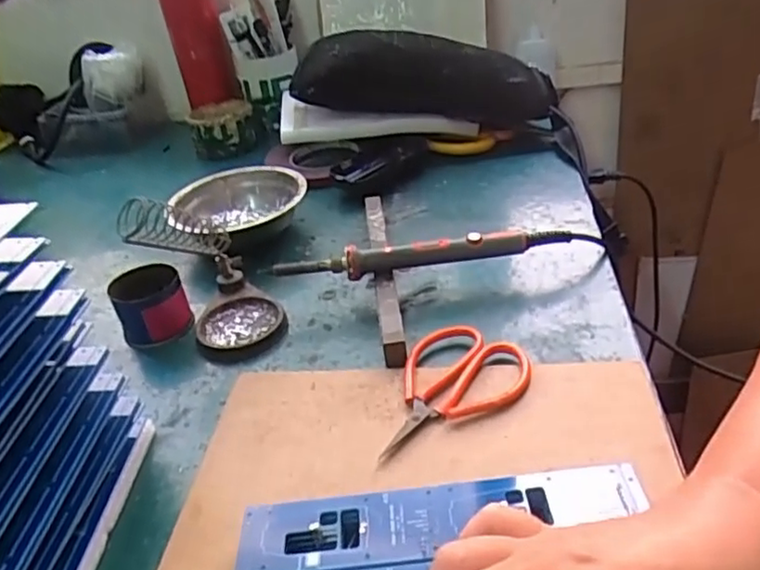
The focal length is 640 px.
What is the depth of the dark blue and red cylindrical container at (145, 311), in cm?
49.0
